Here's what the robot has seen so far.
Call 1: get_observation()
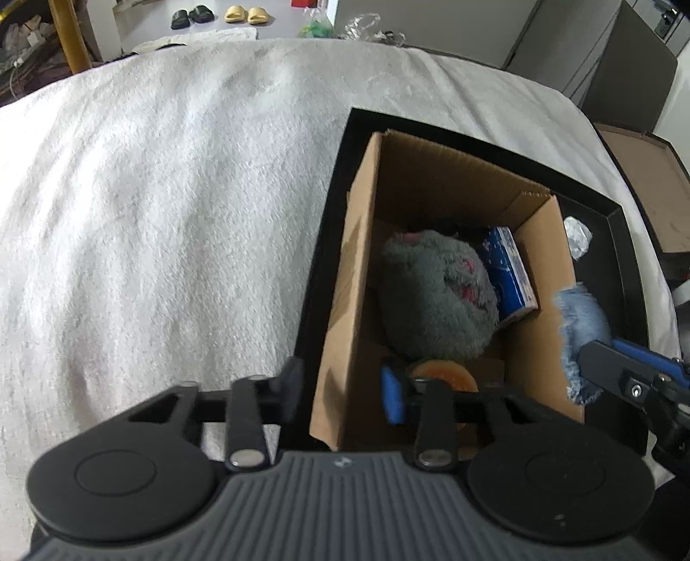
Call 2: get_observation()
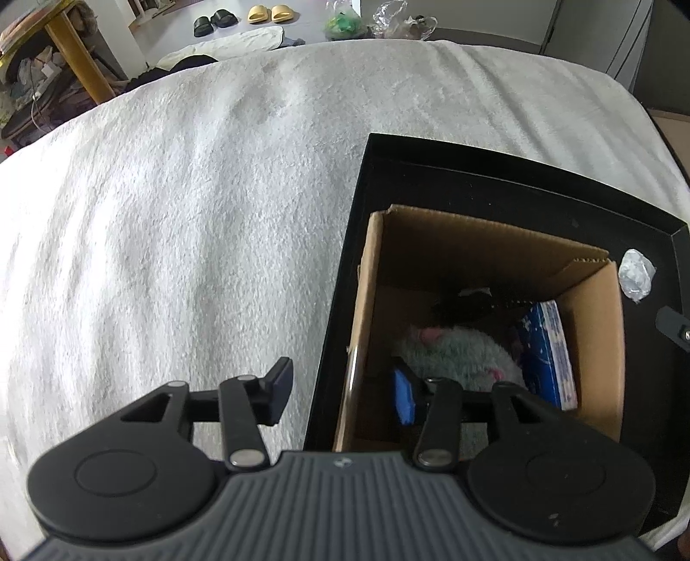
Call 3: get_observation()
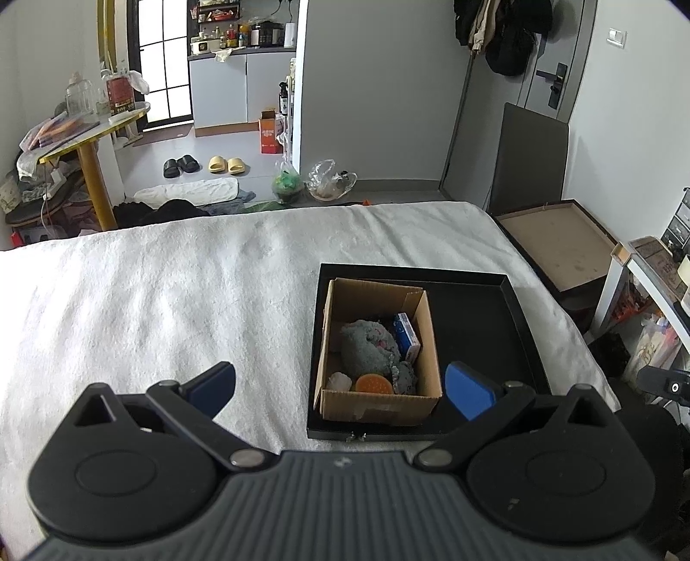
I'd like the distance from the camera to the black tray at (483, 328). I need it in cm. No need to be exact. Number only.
54
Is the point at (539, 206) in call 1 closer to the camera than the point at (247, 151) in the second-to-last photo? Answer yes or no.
Yes.
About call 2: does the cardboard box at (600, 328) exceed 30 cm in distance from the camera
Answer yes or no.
No.
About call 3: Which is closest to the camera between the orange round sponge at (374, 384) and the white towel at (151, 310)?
orange round sponge
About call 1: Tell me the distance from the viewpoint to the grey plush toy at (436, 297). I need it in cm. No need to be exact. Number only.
18
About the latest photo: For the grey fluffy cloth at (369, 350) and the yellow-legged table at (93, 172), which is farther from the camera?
yellow-legged table
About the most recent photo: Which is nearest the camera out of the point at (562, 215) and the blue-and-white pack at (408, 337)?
blue-and-white pack at (408, 337)
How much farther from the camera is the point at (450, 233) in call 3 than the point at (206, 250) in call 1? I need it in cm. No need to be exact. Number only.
51
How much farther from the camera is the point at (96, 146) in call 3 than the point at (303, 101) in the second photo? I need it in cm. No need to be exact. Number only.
79
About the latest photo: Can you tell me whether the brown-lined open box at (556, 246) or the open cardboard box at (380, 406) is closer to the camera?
open cardboard box
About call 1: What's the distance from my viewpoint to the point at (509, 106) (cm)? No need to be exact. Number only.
40
